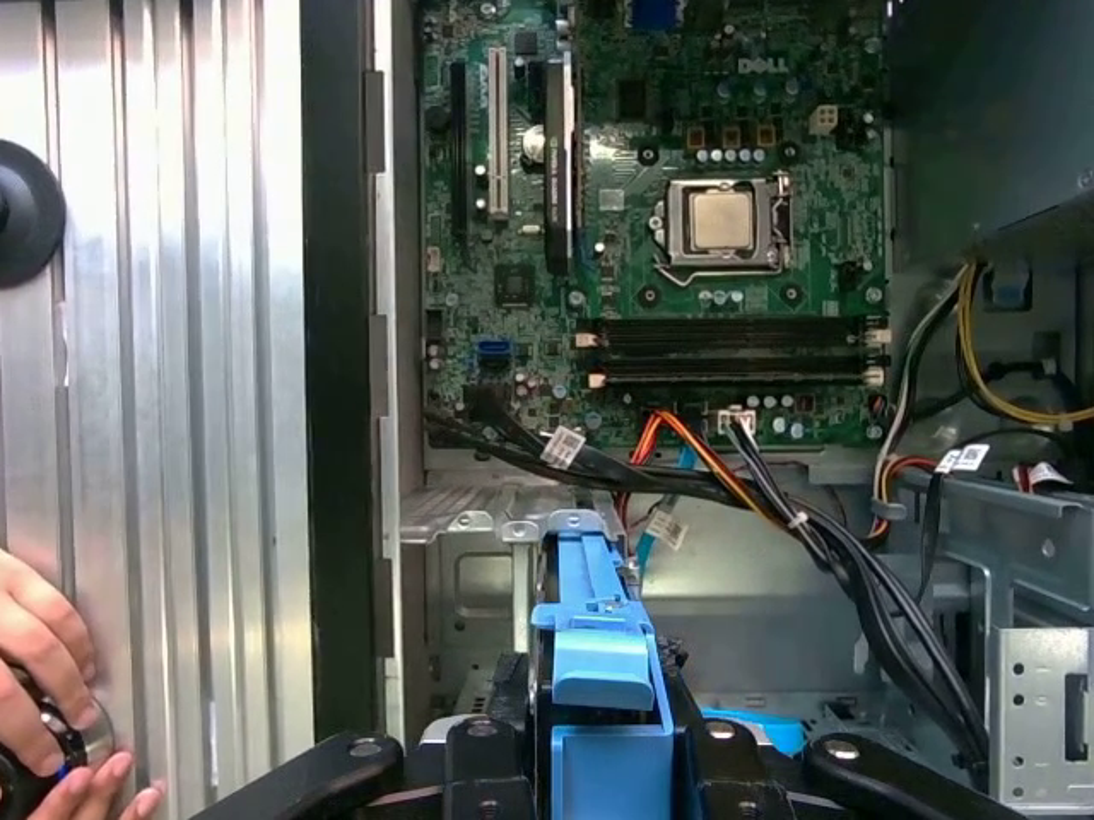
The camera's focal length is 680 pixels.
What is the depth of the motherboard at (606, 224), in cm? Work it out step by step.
Real size ~ 24.3 cm
Edges: (424, 224), (884, 224)
Apparent size = 884 - 424 = 460 px
Depth = focal length * real size / apparent size = 680 * 24.3 / 460 = 35.9 cm
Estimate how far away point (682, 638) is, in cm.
37.8
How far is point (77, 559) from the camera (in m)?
0.386
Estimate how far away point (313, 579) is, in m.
0.205
